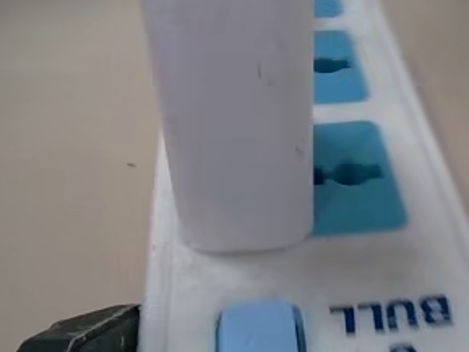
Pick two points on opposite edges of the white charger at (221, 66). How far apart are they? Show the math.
Physical span ≈ 2.3 cm
Edges: (152, 70), (311, 62)
Apparent span = √((311 − 152)² + (70 − 62)²) = 159 px
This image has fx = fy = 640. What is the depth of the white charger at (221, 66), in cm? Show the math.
Distance from the camera = focal length × physical span ÷ apparent span = 640 × 2.3 ÷ 159 = 9.3 cm
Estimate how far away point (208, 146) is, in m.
0.096
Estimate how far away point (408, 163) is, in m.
0.126
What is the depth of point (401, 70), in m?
0.152
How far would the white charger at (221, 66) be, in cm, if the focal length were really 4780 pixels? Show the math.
Distance from the camera = focal length × physical span ÷ apparent span = 4780 × 2.3 ÷ 159 = 69.1 cm
